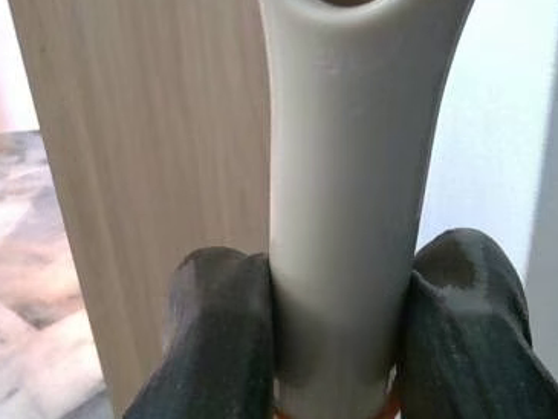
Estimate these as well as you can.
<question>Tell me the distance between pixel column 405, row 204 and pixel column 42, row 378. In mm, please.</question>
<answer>1416</answer>
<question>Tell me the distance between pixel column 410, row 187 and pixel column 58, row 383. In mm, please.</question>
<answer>1384</answer>
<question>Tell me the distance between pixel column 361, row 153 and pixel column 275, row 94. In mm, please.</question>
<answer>13</answer>
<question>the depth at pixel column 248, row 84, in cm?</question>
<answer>80.3</answer>
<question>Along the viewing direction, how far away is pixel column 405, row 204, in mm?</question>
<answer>77</answer>
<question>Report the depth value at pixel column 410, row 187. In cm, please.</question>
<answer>7.7</answer>
